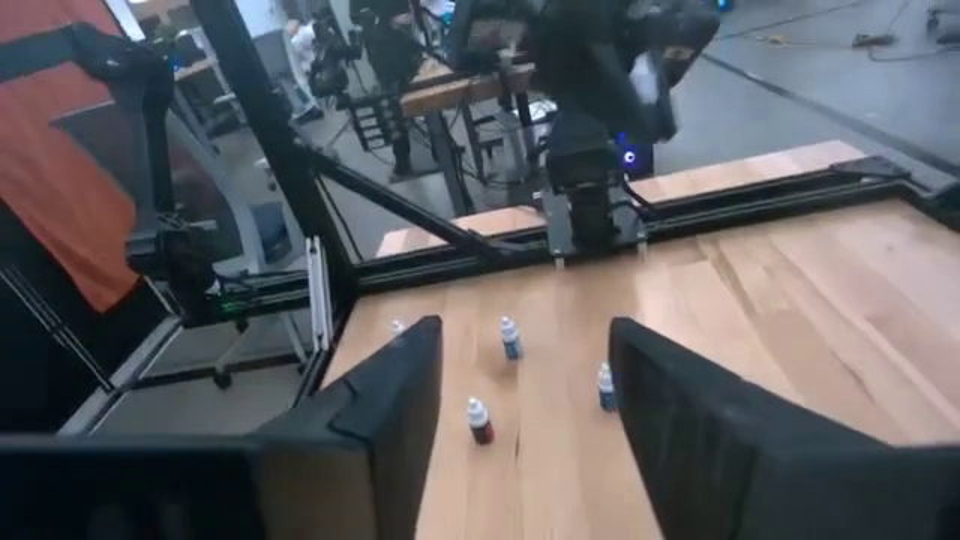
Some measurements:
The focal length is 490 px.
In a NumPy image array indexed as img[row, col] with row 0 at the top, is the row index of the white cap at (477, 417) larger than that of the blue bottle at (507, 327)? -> yes
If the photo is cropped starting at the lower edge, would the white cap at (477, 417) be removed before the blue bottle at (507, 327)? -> yes
